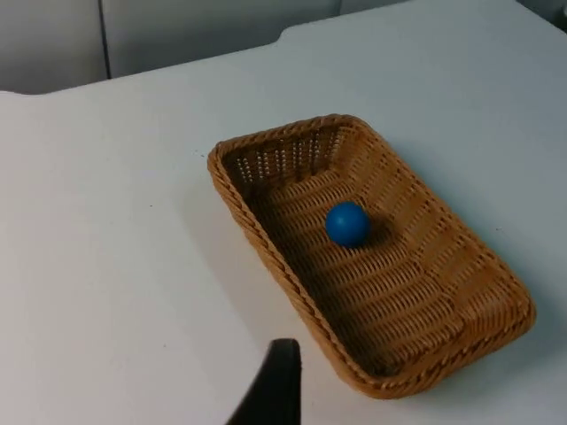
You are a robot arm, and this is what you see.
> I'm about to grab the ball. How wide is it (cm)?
4.5
